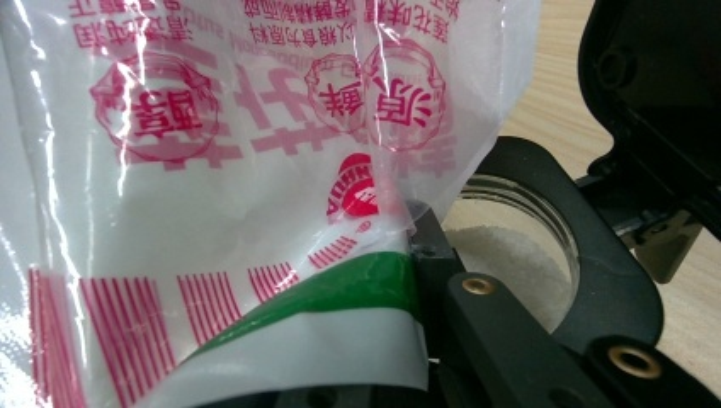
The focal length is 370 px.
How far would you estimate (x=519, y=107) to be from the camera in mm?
231

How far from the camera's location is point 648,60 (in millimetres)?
86

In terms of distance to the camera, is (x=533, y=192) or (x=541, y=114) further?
(x=541, y=114)

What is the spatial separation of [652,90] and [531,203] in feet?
0.127

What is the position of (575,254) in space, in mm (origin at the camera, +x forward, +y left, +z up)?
(92, -54, -13)

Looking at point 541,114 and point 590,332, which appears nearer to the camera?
point 590,332

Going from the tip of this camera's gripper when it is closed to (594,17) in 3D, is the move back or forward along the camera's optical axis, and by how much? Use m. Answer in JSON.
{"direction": "back", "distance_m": 0.018}

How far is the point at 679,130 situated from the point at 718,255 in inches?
4.25

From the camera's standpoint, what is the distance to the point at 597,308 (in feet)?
0.267

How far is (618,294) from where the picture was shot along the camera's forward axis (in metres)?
0.082

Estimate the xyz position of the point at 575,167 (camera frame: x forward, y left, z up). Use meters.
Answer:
(0.195, -0.114, 0.019)

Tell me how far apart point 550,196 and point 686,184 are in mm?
28

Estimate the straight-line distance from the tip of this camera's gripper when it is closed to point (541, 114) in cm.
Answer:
16.1

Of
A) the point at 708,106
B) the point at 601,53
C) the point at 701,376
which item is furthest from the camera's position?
the point at 701,376

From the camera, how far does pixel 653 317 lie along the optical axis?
77 mm

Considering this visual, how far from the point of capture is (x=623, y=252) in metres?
0.086

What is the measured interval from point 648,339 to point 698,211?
0.030 meters

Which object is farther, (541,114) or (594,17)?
(541,114)

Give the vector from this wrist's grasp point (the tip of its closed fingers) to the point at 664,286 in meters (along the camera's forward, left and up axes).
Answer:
(0.037, -0.115, -0.027)

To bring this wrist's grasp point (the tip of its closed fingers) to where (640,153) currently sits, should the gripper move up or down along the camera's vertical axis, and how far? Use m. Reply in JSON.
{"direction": "up", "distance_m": 0.019}

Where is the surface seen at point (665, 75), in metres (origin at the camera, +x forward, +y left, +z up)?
(0.083, -0.069, 0.029)

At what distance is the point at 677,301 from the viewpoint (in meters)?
0.145

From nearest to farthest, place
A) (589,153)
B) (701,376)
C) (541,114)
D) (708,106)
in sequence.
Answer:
(708,106) < (701,376) < (589,153) < (541,114)

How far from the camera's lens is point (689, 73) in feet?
0.254

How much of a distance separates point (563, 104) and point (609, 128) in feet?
0.464

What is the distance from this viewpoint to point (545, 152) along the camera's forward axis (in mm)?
110
